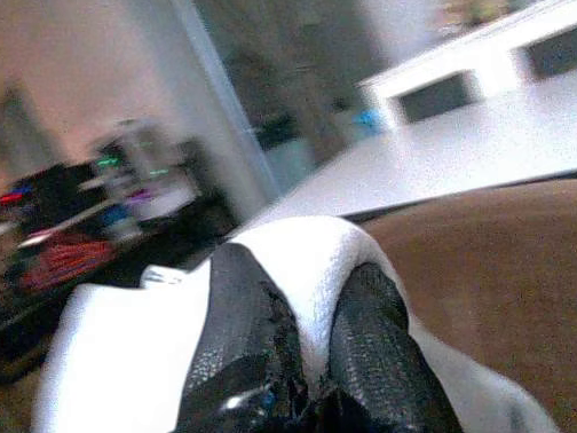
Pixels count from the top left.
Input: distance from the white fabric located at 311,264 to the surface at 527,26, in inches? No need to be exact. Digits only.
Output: 49
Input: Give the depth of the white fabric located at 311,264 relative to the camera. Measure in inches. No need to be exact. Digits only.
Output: 3
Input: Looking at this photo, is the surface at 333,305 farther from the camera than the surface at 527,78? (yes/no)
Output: no
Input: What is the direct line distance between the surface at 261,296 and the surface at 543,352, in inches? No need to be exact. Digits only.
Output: 22
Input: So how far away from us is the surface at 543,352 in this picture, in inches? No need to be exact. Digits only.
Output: 21
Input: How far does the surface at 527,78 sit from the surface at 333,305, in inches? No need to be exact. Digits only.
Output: 49
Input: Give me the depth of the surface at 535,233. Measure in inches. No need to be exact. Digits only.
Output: 22
